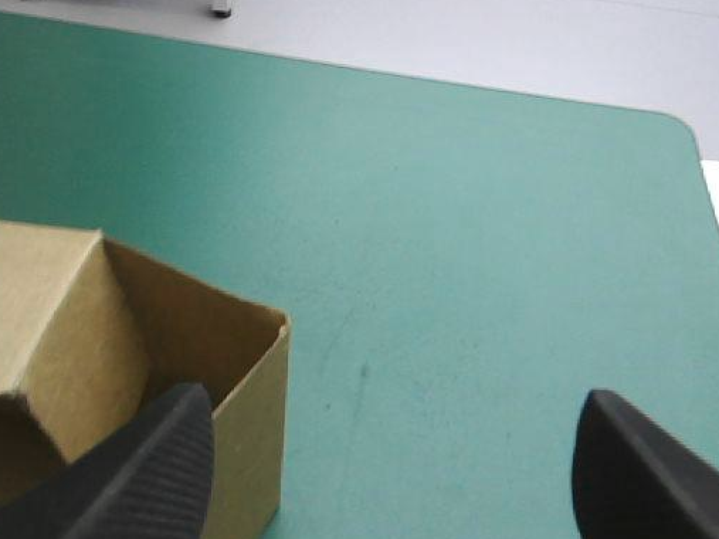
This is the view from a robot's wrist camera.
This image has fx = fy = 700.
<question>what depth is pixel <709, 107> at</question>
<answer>172.1 centimeters</answer>
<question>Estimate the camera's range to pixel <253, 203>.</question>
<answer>60.2 centimeters</answer>
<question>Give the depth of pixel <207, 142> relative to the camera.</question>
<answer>64.1 centimeters</answer>
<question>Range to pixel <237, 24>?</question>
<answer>172.3 centimeters</answer>
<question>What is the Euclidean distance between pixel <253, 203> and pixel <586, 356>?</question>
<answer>30.1 centimeters</answer>
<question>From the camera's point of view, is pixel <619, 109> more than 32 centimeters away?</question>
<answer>Yes</answer>
